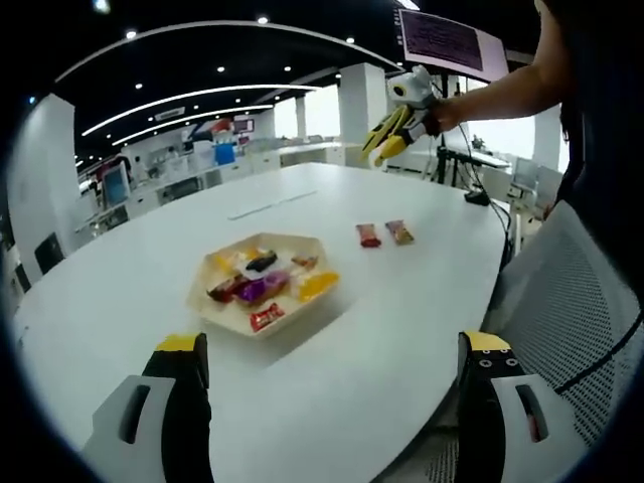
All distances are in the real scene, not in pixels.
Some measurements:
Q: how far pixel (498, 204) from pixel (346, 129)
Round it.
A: Estimated: 180 in.
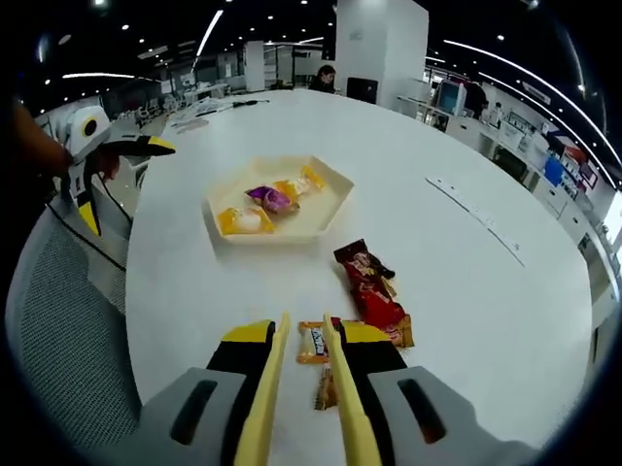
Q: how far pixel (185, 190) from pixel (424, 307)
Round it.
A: Estimated: 17 in.
